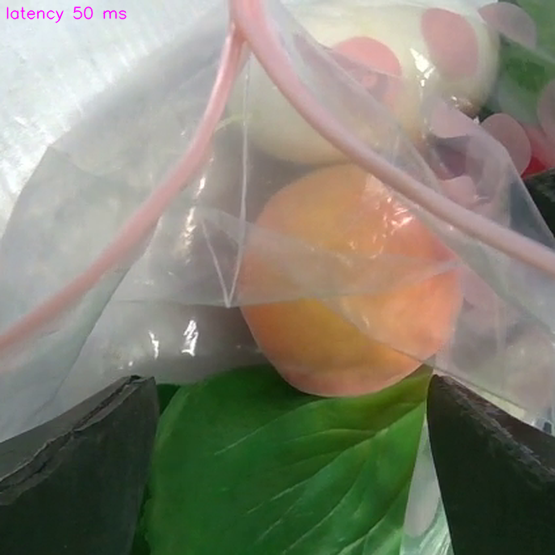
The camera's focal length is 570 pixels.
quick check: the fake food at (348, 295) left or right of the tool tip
Right!
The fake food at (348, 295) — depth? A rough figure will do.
Maybe 7 in.
